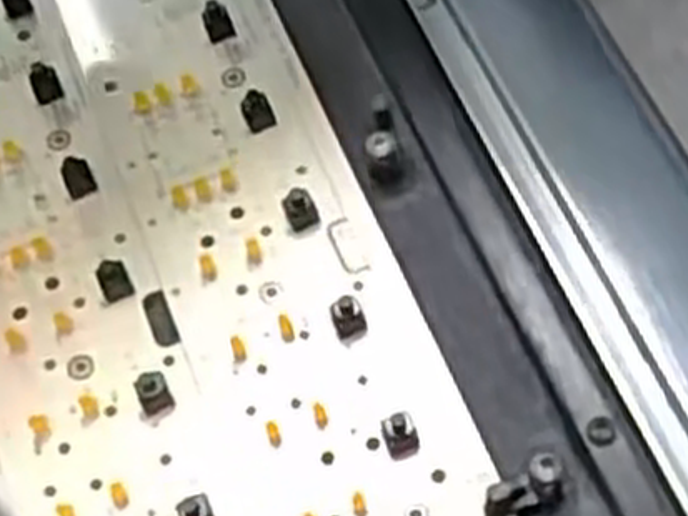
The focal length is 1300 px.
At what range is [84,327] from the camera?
0.348m

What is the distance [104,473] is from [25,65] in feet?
0.419

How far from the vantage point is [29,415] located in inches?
13.35

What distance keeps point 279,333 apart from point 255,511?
0.048 m

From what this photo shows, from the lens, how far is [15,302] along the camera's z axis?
0.353 metres

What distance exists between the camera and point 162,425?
33.4cm

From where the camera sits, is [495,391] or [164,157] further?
[164,157]

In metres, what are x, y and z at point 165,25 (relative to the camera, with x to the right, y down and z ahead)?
(-0.054, -0.070, 0.393)

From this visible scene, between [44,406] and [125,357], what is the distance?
24mm

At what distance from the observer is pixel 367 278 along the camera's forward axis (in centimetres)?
34.9

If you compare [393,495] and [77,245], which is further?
[77,245]

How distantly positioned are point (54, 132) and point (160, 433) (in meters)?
0.098

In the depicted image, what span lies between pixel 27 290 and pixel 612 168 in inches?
6.49

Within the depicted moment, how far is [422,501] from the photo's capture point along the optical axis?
0.321 m

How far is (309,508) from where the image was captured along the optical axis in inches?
12.68

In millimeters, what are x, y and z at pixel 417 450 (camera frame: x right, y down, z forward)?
(18, 48, 325)

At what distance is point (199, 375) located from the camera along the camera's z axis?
0.340m

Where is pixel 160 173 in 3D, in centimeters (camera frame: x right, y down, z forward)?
(-5.1, -2.4, 36.7)

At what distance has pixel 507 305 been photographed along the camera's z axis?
34.3cm

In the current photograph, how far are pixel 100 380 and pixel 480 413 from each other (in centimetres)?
9.8
